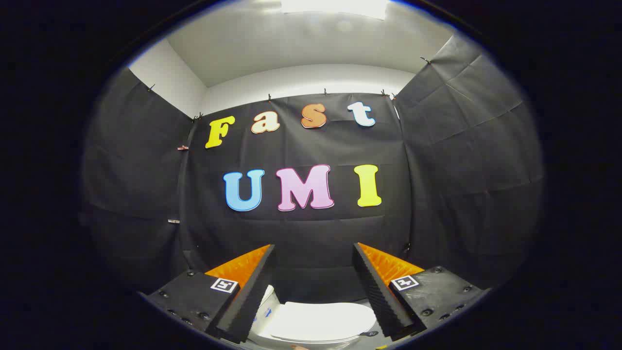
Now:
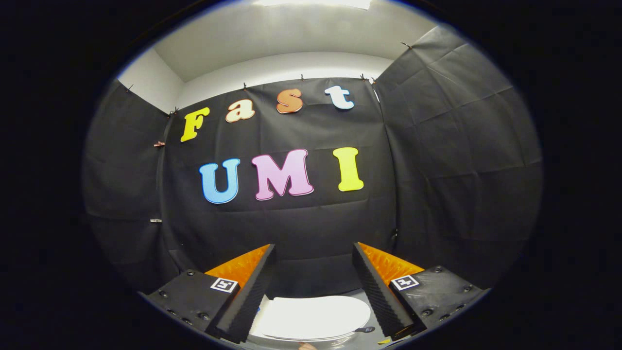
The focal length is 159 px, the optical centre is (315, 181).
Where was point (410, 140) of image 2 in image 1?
[428, 159]
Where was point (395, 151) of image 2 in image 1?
[413, 169]
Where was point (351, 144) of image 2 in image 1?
[371, 161]
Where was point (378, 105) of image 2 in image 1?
[398, 123]
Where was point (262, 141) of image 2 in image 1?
[286, 154]
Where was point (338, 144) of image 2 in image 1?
[360, 161]
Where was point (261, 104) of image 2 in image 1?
[286, 117]
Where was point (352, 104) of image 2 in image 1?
[373, 121]
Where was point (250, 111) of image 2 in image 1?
[276, 123]
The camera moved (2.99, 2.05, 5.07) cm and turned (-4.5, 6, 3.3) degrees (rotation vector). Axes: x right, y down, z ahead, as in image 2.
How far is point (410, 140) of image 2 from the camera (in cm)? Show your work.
In image 1: (428, 159)
Lens distortion: too large to triangulate
Estimated depth: about 86.3 cm
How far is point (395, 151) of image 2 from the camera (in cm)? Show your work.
In image 1: (413, 169)
Lens distortion: too large to triangulate
Estimated depth: about 98.9 cm
